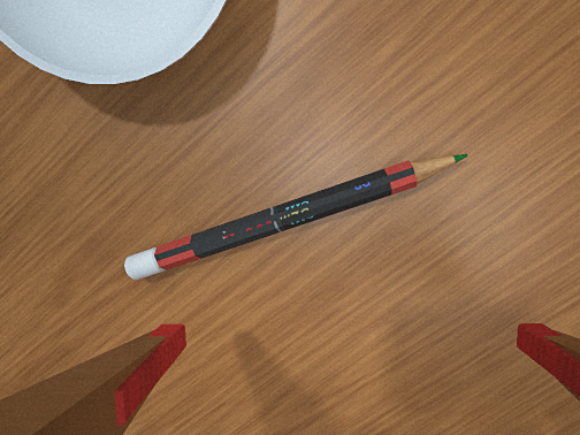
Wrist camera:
**Question:** Length of the straight line joining the pencil located at (285, 215) and pixel (333, 129)? Answer in a sentence.
**Answer:** It's about 0.039 m.

**Question:** So how far away from us is the pencil located at (285, 215) in this picture? Answer in a sentence.
**Answer:** I'd say 0.144 m.

**Question:** Judge whether pixel (425, 384) lies more than 0.4 m away from the camera.
**Answer:** No.

**Question:** Is pixel (329, 252) less than 0.074 m away from where the picture was taken?
**Answer:** No.

